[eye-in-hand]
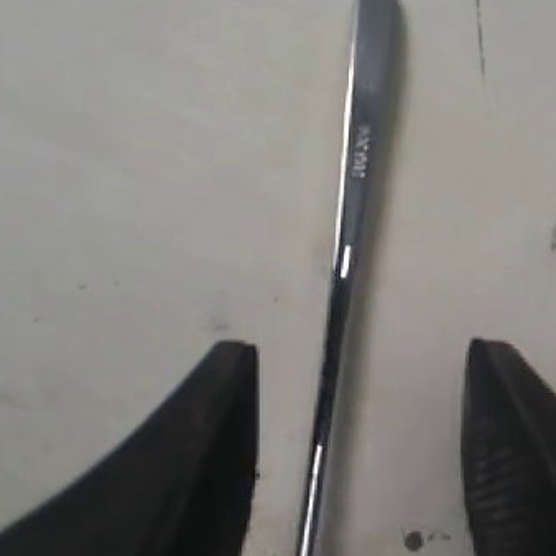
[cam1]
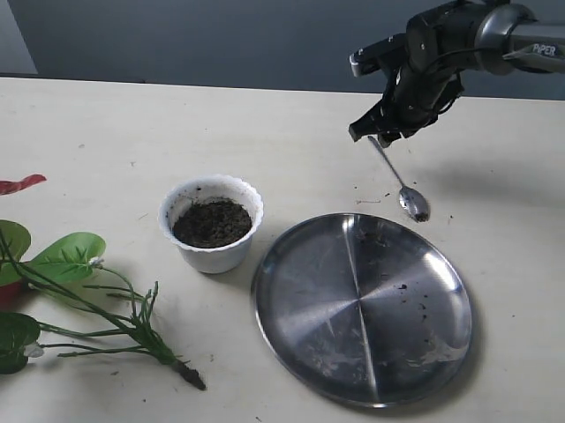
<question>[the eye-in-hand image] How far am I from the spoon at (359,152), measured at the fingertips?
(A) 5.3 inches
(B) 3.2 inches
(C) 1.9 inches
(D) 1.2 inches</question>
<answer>B</answer>
